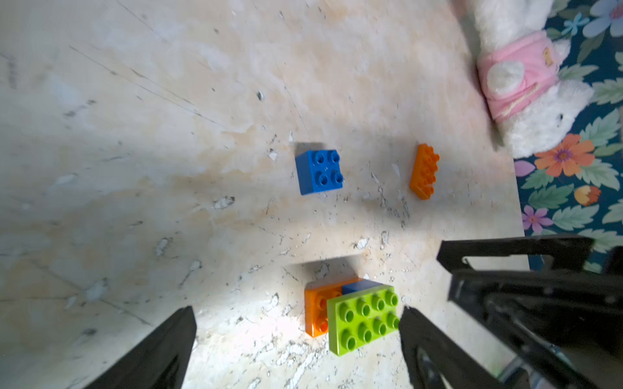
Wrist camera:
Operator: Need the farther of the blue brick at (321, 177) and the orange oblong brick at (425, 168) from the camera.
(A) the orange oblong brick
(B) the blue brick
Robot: (A) the orange oblong brick
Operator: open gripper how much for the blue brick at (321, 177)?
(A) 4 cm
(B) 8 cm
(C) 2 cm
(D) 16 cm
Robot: (A) 4 cm
